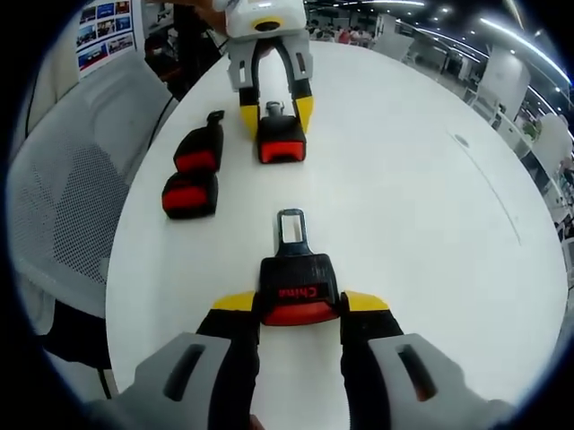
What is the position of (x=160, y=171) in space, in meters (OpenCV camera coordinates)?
(-0.172, -0.057, 0.202)

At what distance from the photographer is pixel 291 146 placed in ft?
0.622

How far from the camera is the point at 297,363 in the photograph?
4.08 inches

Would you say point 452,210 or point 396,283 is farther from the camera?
point 452,210

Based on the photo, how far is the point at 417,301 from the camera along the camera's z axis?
12.9cm

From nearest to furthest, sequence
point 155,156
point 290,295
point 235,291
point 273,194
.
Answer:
point 290,295 → point 235,291 → point 273,194 → point 155,156

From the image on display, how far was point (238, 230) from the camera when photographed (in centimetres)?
16.1

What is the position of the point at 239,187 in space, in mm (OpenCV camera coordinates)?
(-54, -28, 189)

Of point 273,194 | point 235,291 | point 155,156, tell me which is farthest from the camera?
point 155,156

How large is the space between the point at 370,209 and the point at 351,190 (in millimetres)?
29

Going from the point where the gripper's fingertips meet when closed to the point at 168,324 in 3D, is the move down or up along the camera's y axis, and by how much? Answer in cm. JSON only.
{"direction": "down", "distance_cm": 2.6}

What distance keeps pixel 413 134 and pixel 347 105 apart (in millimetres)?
138

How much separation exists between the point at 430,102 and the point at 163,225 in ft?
2.348

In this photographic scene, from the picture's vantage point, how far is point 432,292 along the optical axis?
132 millimetres

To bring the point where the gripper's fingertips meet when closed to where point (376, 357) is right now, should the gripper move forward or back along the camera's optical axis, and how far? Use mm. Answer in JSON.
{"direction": "back", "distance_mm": 75}

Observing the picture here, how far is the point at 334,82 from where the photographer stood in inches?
14.71

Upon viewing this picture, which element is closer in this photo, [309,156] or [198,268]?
[198,268]

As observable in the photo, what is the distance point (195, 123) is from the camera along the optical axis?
26.9 cm

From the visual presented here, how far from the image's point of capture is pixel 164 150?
8.95 inches

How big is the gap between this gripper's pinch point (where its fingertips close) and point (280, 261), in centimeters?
3.2

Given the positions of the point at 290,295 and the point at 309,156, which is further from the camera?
the point at 309,156

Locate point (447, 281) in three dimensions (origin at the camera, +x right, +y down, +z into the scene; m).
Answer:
(0.158, 0.069, 0.137)

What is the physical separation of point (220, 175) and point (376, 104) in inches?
13.53

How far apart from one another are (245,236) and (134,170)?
8.69 inches

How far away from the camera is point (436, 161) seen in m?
0.250

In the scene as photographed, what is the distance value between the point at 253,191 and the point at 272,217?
37 millimetres

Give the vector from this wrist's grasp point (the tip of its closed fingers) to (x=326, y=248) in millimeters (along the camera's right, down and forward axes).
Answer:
(25, -33, 30)
